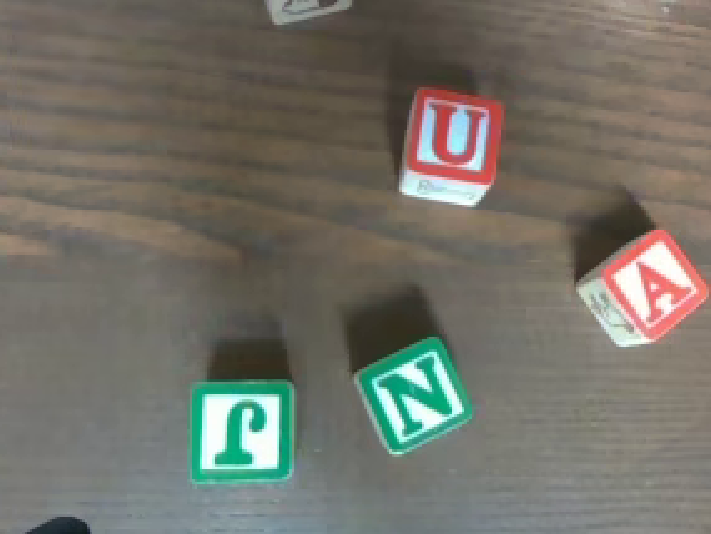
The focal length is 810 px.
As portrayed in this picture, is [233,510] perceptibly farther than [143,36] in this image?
No

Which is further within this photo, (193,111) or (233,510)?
(193,111)

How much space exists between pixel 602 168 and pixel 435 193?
69 mm

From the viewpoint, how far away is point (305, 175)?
0.302 meters

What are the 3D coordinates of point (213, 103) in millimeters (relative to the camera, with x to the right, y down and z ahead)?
(-50, -59, 306)

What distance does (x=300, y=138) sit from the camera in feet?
0.999

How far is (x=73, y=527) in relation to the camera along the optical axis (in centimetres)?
9.7

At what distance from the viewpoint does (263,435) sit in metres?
0.257

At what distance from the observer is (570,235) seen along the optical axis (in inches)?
11.85

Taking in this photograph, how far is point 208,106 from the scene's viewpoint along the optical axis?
0.306 metres

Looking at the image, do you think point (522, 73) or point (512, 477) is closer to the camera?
point (512, 477)

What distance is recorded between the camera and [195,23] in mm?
311

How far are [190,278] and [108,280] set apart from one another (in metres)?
0.027

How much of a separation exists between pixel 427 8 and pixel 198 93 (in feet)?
0.301

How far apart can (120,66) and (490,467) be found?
0.641ft

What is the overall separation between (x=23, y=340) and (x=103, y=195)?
0.055 meters

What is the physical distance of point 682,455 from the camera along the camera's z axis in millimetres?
289

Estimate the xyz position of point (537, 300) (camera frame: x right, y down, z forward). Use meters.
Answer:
(0.068, 0.013, 0.297)

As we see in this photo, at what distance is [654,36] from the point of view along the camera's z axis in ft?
1.034

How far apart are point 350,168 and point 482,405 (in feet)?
0.326

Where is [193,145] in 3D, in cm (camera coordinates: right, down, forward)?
(-5.6, -4.3, 30.3)
